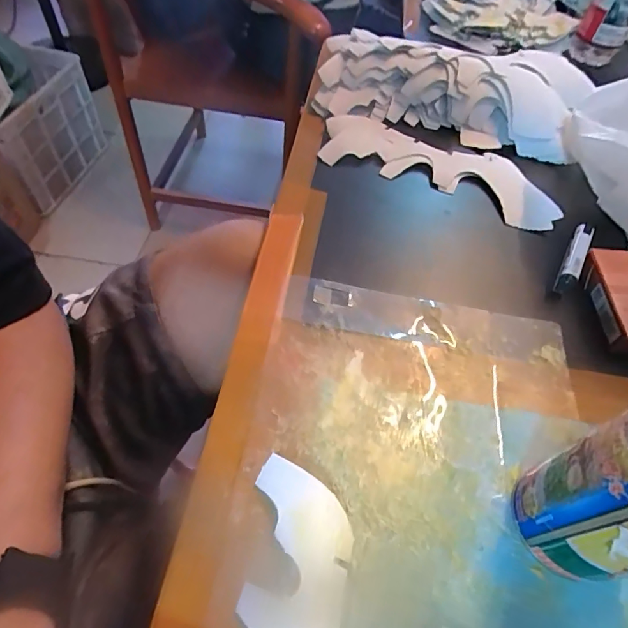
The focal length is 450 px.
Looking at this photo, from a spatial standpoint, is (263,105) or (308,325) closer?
(308,325)

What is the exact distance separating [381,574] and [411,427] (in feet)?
0.290

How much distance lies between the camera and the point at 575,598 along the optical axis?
0.799 ft

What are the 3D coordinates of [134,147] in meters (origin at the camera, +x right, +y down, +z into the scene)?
(-0.504, -0.468, 1.257)

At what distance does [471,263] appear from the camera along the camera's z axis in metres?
0.412

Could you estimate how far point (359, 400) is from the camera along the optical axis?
0.989 ft

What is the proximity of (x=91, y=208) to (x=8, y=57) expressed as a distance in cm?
52.8

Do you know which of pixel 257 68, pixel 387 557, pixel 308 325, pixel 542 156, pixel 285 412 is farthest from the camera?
pixel 257 68

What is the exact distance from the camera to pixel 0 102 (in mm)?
1126

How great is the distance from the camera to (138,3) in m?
1.122

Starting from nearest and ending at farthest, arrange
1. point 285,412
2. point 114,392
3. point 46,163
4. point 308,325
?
point 285,412
point 308,325
point 114,392
point 46,163

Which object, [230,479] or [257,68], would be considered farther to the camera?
[257,68]

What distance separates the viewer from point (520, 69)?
50.4 cm

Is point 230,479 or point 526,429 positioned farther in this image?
point 526,429

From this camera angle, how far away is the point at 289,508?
25.0cm

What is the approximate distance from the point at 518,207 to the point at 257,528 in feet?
1.184

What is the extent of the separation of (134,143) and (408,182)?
105.5cm

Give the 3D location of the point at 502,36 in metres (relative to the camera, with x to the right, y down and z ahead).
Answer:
(0.263, -0.388, 0.623)

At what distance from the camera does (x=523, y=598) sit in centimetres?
24.1

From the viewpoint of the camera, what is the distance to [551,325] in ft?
1.159

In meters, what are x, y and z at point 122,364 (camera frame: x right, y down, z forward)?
(-0.169, 0.045, 0.395)

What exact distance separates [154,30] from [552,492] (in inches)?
53.49

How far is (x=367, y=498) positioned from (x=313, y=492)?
0.108 feet
